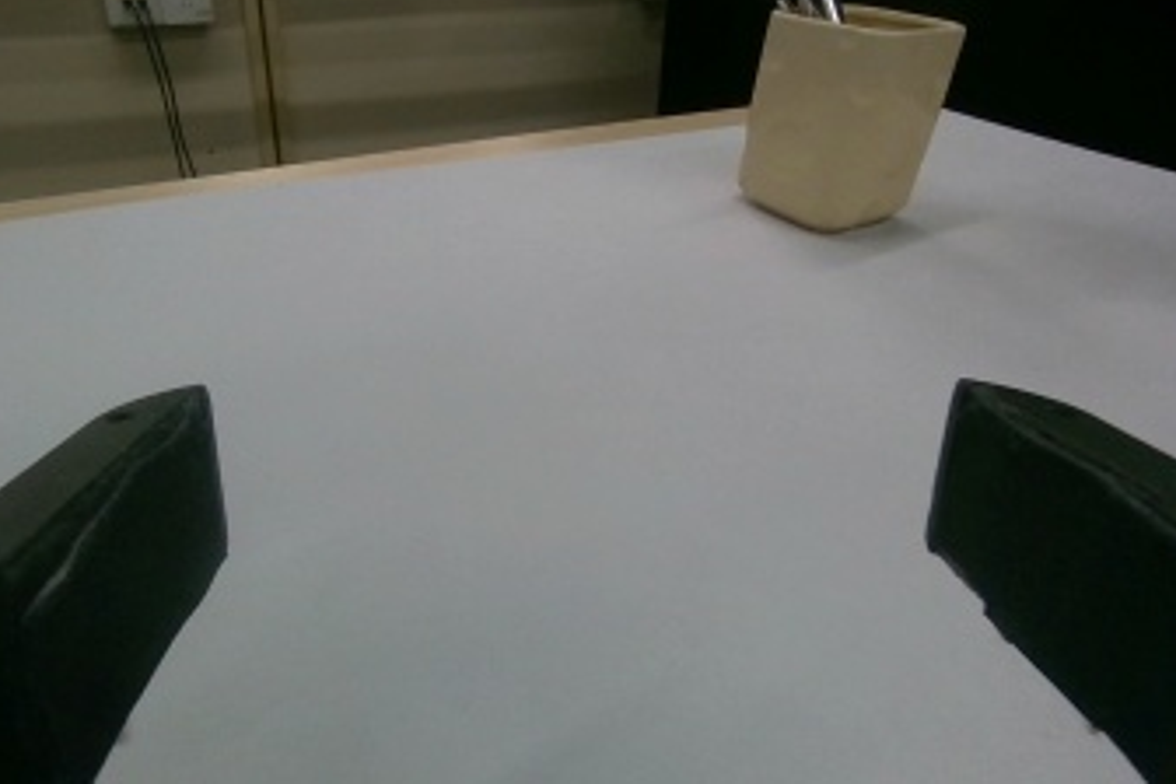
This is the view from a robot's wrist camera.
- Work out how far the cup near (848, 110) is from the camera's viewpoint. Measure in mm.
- The cup near (848, 110) sits about 391 millimeters away.
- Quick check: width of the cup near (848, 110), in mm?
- Approximately 96 millimeters.
